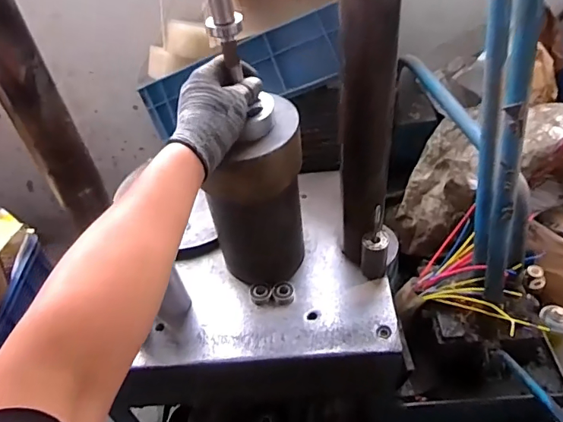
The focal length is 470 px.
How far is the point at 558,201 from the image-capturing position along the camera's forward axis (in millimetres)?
1098

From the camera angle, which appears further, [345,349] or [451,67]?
[451,67]

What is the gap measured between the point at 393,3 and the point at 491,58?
170 mm

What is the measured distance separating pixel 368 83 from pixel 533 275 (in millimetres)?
697

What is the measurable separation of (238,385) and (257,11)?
27.46 inches

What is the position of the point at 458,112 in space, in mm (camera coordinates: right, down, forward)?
(302, -167, 810)

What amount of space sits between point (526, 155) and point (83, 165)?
2.203 feet

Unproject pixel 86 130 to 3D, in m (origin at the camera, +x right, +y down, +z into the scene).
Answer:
(-0.499, -0.207, 1.224)

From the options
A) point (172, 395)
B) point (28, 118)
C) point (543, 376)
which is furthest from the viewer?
point (172, 395)

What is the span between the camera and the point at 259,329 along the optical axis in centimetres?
68.1

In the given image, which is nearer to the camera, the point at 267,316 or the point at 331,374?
the point at 267,316

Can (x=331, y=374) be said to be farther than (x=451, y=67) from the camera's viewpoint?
No

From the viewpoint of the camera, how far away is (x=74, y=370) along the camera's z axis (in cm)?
33.0

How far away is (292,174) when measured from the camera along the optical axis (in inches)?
23.89

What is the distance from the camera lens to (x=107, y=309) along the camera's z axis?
35.4cm

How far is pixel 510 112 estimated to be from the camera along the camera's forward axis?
0.542 meters

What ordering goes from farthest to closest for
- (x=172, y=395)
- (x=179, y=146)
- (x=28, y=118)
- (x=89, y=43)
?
(x=89, y=43), (x=172, y=395), (x=28, y=118), (x=179, y=146)

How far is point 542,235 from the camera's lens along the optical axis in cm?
105.8

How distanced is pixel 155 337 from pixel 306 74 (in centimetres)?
51.5

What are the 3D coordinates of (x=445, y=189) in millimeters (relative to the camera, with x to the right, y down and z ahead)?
(291, -38, 840)

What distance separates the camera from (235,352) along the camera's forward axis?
0.667 m

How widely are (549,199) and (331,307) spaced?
697 millimetres

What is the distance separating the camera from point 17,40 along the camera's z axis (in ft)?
1.656
